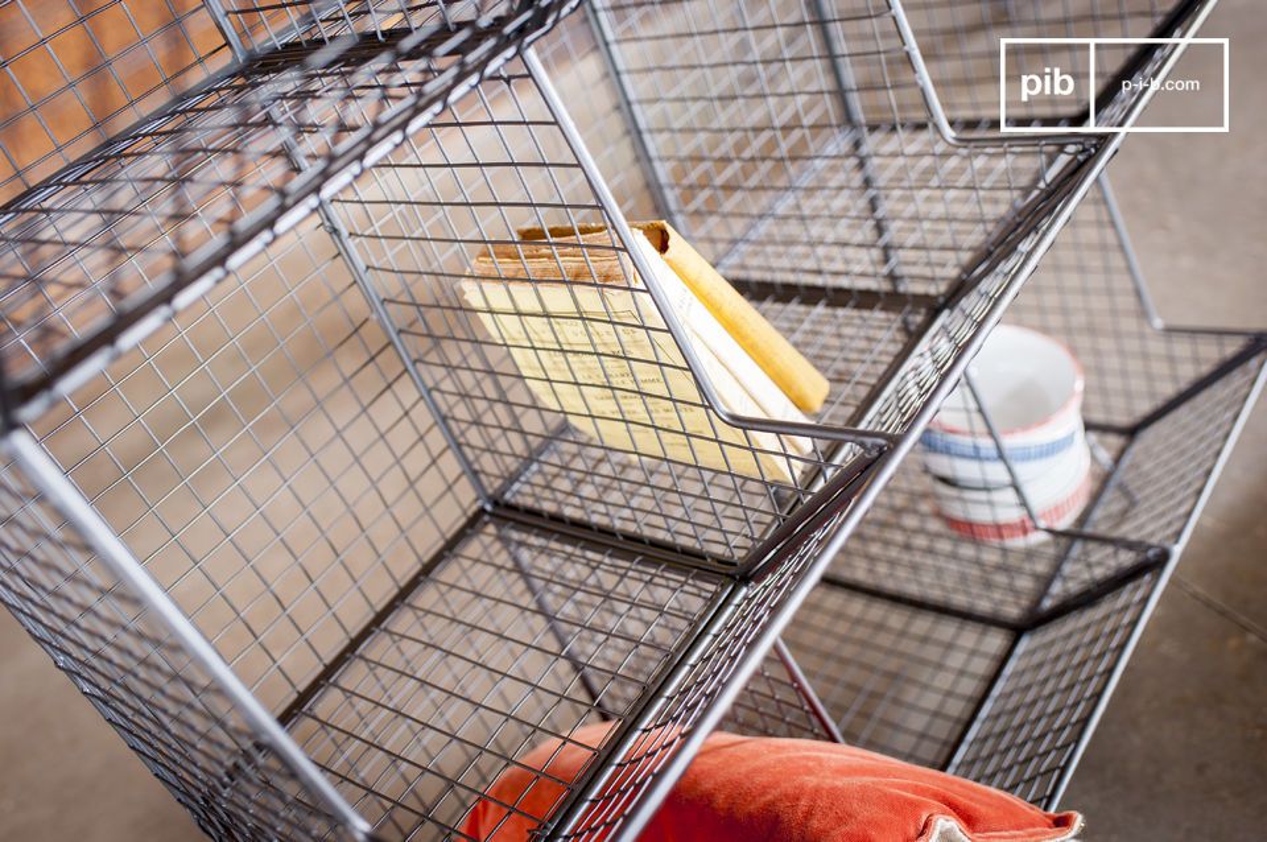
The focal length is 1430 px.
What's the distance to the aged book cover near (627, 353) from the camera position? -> Approx. 0.712 m.
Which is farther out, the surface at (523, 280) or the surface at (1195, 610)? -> The surface at (1195, 610).
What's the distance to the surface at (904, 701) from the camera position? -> Approx. 1.005 m.
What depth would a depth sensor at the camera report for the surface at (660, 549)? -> Approx. 0.772 m.
